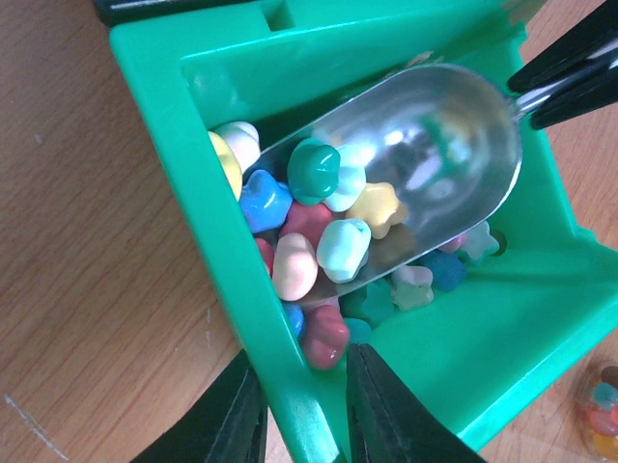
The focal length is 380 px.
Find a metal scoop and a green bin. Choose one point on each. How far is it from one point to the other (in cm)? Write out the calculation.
Metal scoop: pixel (435, 129), depth ≈ 13.5 cm
Green bin: pixel (271, 65), depth ≈ 9.7 cm
Gap across the image ≈ 5.6 cm
Depth gap = 13.5 − 9.7 = 3.8 cm
Straight-line distance = √(gap across the image² + depth gap²) = √(5.6² + 3.8²) = 6.8 cm
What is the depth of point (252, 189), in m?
0.132
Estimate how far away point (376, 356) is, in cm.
8.4
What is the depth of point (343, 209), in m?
0.144
